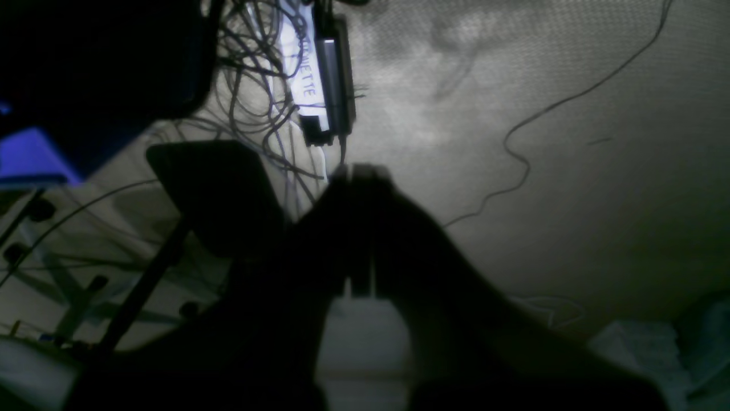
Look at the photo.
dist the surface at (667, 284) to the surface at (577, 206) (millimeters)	612
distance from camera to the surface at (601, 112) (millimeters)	681
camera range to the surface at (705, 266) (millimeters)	1032
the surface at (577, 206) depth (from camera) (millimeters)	870
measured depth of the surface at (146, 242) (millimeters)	1075
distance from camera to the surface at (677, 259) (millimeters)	1009
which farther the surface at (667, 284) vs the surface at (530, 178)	surface at (667, 284)
